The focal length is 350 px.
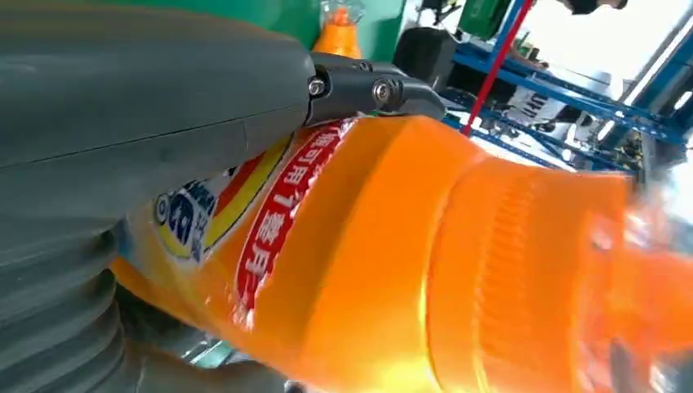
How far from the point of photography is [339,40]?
496 millimetres
